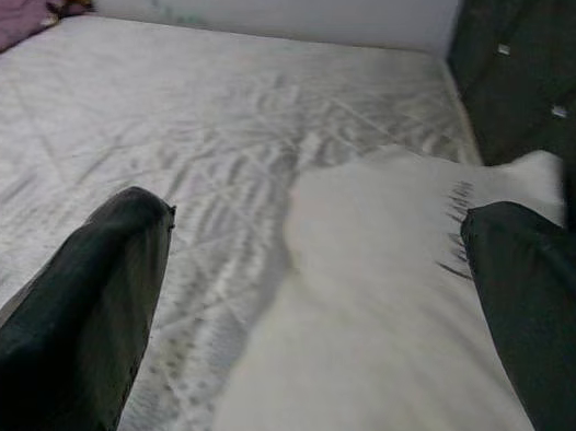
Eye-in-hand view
What's the z-distance of the spot at 15,23 from the camera (centimetres)? Number only. Answer: 116.2
Going by depth from the camera, is the spot at 470,160 the nearer one relative to the spot at 429,84? Write 1 for yes and 0 for no. Answer: 1
Going by depth from the camera, is the spot at 295,89 the nearer one relative to the spot at 140,243? Write 1 for yes and 0 for no. Answer: 0
what's the real distance the spot at 463,342 to the spot at 295,89
Use centimetres. Number only. Answer: 78.3
how about the spot at 511,322, is it farther than 4 cm from the camera
Write 1 for yes and 0 for no. Answer: 1
Give the depth of the spot at 463,342 relative to the camera. Use centimetres. Number only. Answer: 30.5
